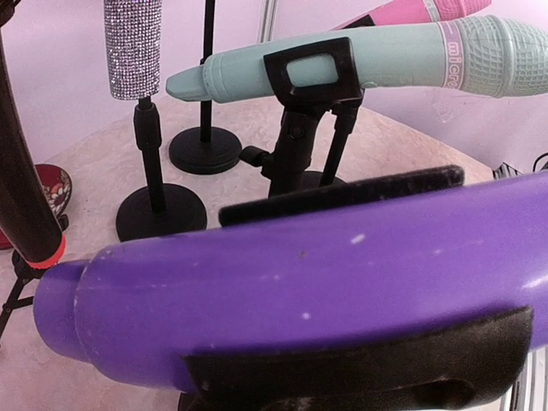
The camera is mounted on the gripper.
Tell me how far into the scene the surface at (x=22, y=187) sits, measured from the camera. Report lengths in centimeters. Round it. Return JSON.
Answer: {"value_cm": 11}
in the picture how much farther away the surface at (x=162, y=20) is than the surface at (x=59, y=286)
Report lengths in centimeters. Round it. Return JSON.
Answer: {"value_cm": 39}
Please tell me the depth of the surface at (x=30, y=352) as seen from the camera. Report lengths in centimeters. Round it. Return JSON.
Answer: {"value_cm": 20}
I want to know how far the surface at (x=30, y=352) is from the surface at (x=477, y=20). Report lengths in centimeters. Round it. Return JSON.
Answer: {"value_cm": 41}
Given the surface at (x=175, y=122) and the surface at (x=477, y=20), return the one farther from the camera. Return JSON.
Answer: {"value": "surface at (x=175, y=122)"}
Find the distance between the surface at (x=319, y=151) and the camera. Report lengths in centimeters. Round it. Return JSON.
Answer: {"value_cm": 50}
How far apart are the surface at (x=59, y=286) and the surface at (x=175, y=122) in real space, point to point (centimeters)? Round it. Return JSON.
Answer: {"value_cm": 48}
